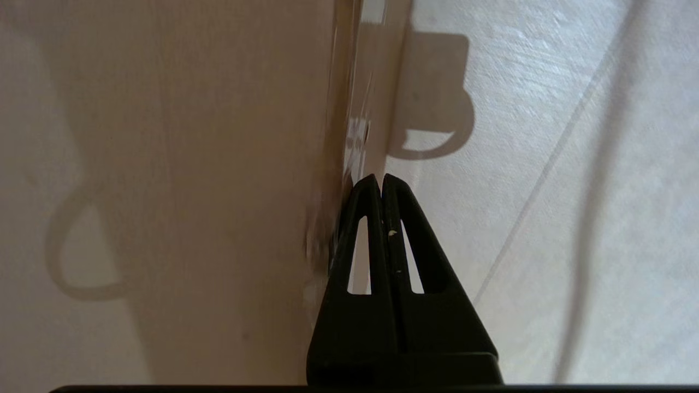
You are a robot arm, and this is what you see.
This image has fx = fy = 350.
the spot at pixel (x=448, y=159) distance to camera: 21.9 cm
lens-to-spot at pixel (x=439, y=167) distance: 22.3 cm
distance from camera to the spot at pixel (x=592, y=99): 18.4 cm
